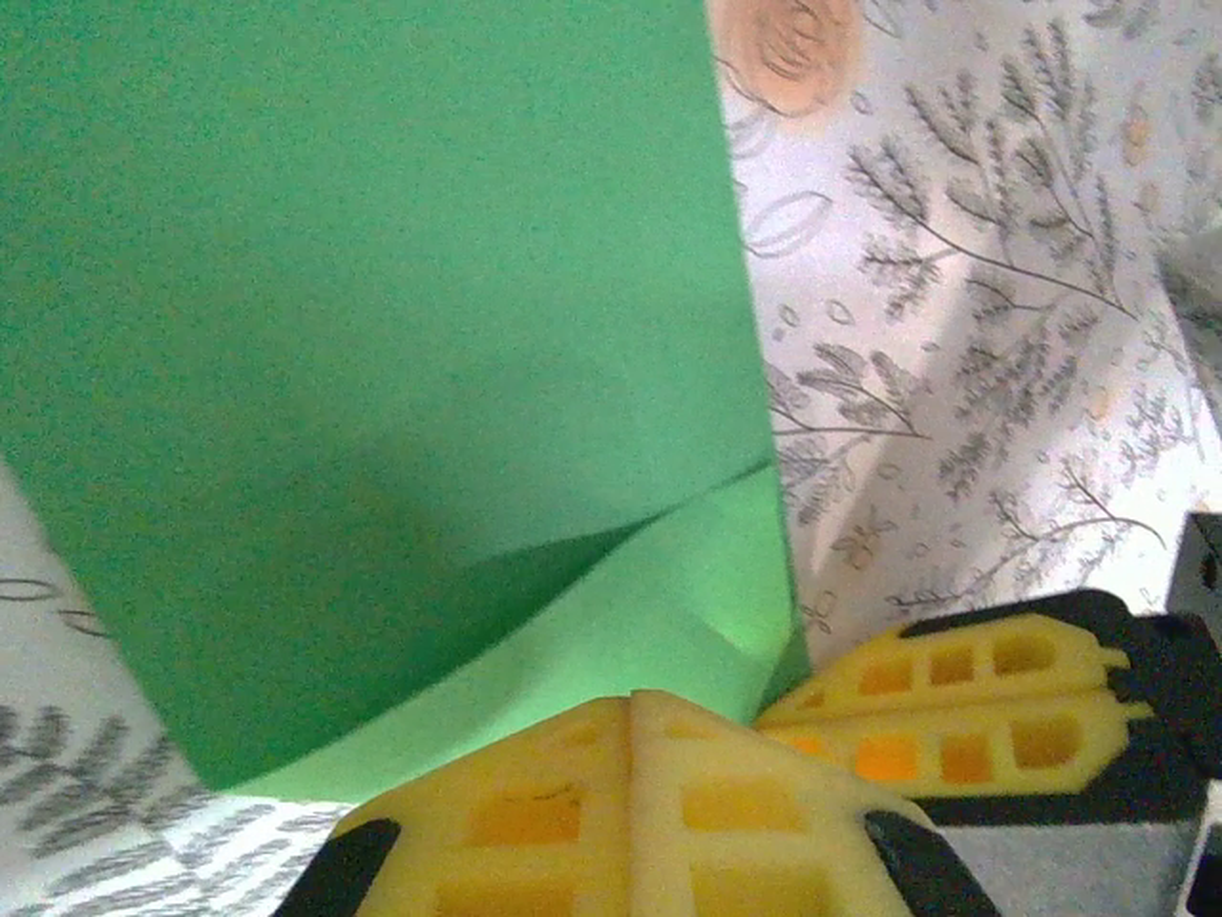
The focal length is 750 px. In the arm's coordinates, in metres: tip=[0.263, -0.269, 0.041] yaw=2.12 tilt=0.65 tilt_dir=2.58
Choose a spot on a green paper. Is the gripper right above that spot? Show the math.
Green paper: at (684, 612)
Spot straight below the gripper: (538, 661)
Gap right in the picture ~ 0.028 m
Gap up in the picture ~ 0.002 m
Picture right, in the arm's axes = (cos(yaw), sin(yaw)) = (cos(2.12), sin(2.12)) = (-0.522, 0.853)
Picture up, in the arm's axes = (-sin(yaw), cos(yaw)) = (-0.853, -0.522)
Move = gap right * picture right + gap up * picture up = 0.028 * (-0.522, 0.853) + 0.002 * (-0.853, -0.522) = (-0.016, 0.023) m
Target = tip + move = (0.263, -0.269) + (-0.016, 0.023) = (0.247, -0.246) m
Length of the move = sqrt((-0.016)**2 + 0.023**2) = 0.028 m
Lined up (within 0.02 m)? 0.028 >= 0.02, so no
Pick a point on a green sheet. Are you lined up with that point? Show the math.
Green sheet: at (375, 319)
Spot straight below the gripper: (538, 661)
Gap right in the picture ~ -0.021 m
Gap up in the picture ~ 0.052 m
Picture right, in the arm's axes = (cos(yaw), sin(yaw)) = (cos(2.12), sin(2.12)) = (-0.522, 0.853)
Picture up, in the arm's axes = (-sin(yaw), cos(yaw)) = (-0.853, -0.522)
Move = gap right * picture right + gap up * picture up = -0.021 * (-0.522, 0.853) + 0.052 * (-0.853, -0.522) = (-0.033, -0.045) m
Target = tip + move = (0.263, -0.269) + (-0.033, -0.045) = (0.230, -0.314) m
Length of the move = sqrt((-0.033)**2 + (-0.045)**2) = 0.056 m
Lined up (within 0.02 m)? 0.056 >= 0.02, so no
